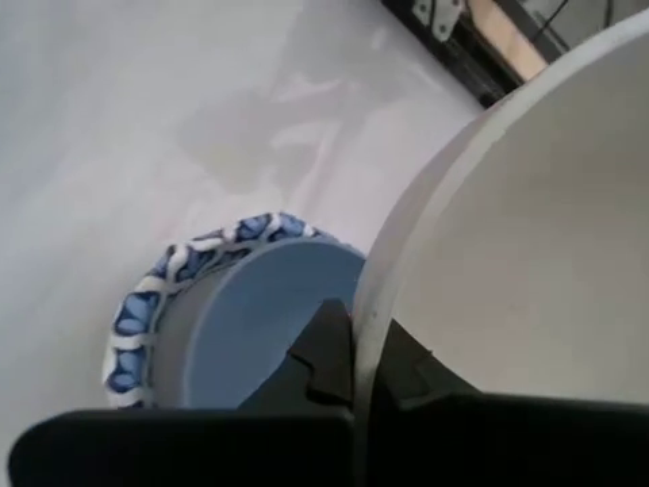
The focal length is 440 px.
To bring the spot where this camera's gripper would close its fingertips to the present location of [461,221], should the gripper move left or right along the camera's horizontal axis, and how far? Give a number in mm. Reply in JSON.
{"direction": "right", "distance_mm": 32}

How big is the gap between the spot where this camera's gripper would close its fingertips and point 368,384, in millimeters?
36

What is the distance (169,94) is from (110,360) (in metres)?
0.206

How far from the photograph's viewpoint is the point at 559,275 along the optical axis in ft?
0.446

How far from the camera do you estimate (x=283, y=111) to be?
372 mm

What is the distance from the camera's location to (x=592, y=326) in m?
0.143

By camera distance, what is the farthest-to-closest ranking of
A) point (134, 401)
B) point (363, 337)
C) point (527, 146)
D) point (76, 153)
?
1. point (76, 153)
2. point (134, 401)
3. point (527, 146)
4. point (363, 337)

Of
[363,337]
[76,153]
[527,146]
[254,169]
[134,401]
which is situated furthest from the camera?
[254,169]

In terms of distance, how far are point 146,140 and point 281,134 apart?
0.114 meters

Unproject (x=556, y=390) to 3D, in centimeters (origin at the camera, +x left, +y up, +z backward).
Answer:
(-7.4, -4.7, -14.3)

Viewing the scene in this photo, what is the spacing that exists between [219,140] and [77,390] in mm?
197

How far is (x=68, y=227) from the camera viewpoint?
0.821ft

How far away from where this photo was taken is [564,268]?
13.5 centimetres

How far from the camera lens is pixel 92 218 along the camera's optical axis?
10.23 inches

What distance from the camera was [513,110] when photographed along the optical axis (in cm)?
8.1

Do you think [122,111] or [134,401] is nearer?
[134,401]

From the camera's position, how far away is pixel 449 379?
68 millimetres

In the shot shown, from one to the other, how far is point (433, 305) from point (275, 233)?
15.5cm

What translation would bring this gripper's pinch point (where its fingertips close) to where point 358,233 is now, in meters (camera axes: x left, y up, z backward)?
(-0.027, 0.028, -0.276)

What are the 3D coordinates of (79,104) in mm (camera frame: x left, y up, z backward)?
(161, 91, -273)

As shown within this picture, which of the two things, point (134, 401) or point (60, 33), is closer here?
point (134, 401)

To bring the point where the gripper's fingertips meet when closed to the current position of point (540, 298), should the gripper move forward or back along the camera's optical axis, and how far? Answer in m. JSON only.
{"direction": "forward", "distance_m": 0.027}

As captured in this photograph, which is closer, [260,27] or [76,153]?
[76,153]

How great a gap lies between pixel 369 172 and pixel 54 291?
280mm

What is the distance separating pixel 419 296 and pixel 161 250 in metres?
0.211

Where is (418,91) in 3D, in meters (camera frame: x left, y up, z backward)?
(-0.102, 0.167, -0.487)

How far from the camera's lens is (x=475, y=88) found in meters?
0.539
